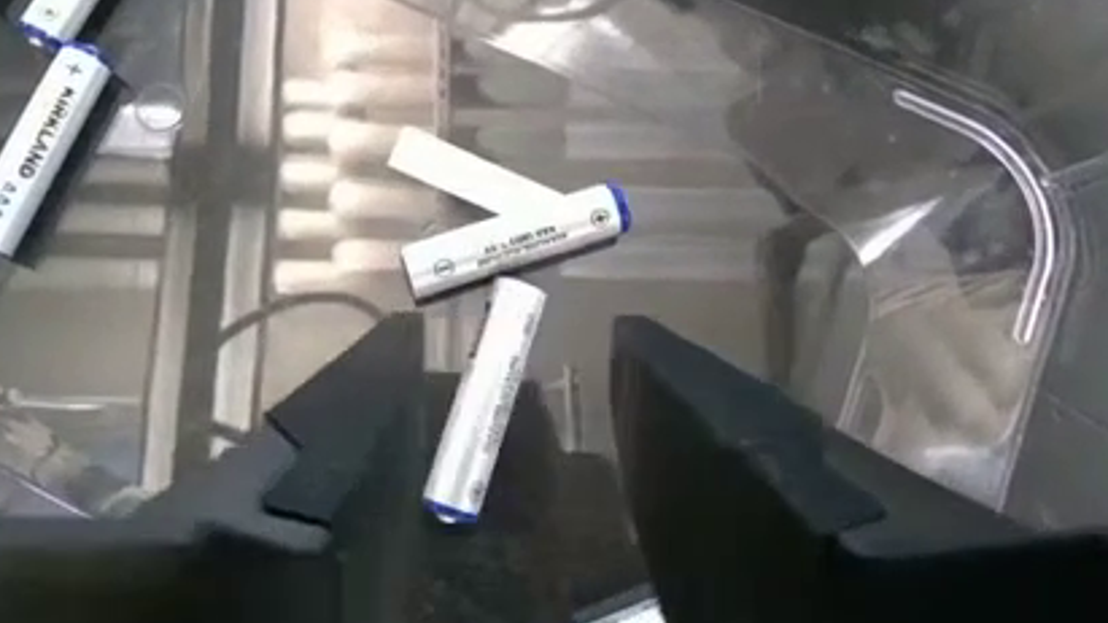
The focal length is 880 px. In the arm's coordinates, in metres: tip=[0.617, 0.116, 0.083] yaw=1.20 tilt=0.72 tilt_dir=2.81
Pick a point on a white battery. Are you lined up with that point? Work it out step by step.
White battery: pixel (483, 400)
Spot straight below the gripper: (510, 419)
Error right in the image ≈ -0.005 m
Error up in the image ≈ 0.004 m
Image right, in the arm's axes = (cos(yaw), sin(yaw)) = (cos(1.20), sin(1.20)) = (0.362, 0.932)
Image up, in the arm's axes = (-sin(yaw), cos(yaw)) = (-0.932, 0.362)
Move = error right · image right + error up · image up = -0.005 · (0.362, 0.932) + 0.004 · (-0.932, 0.362) = (-0.006, -0.003) m
Target = tip + move = (0.617, 0.116) + (-0.006, -0.003) = (0.611, 0.113) m
Length of the move = √((-0.006)² + (-0.003)²) = 0.007 m
Lined up (within 0.02 m)? 0.007 < 0.02, so yes
